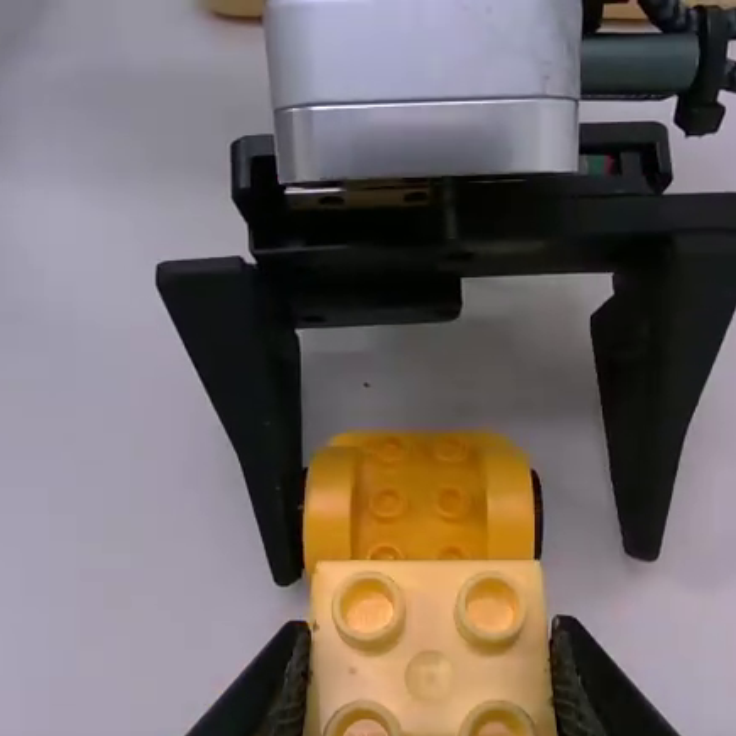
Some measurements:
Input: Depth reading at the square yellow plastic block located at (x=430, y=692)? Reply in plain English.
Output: The z-distance from the camera to the square yellow plastic block located at (x=430, y=692) is 8.9 cm.
